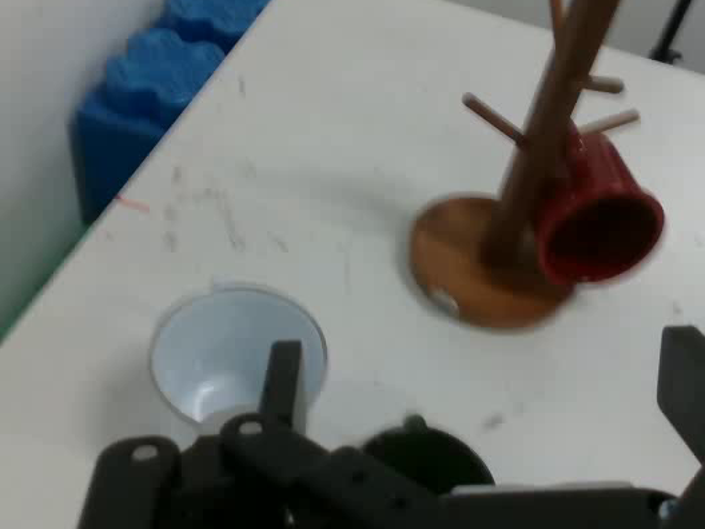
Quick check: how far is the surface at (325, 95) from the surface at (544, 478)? 0.465 metres.
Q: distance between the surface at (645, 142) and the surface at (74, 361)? 0.647 metres.
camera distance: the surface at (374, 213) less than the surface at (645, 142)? Yep.
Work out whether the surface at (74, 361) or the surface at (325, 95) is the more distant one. The surface at (325, 95).
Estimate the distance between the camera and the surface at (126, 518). 0.115 metres.
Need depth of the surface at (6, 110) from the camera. 0.722 metres.
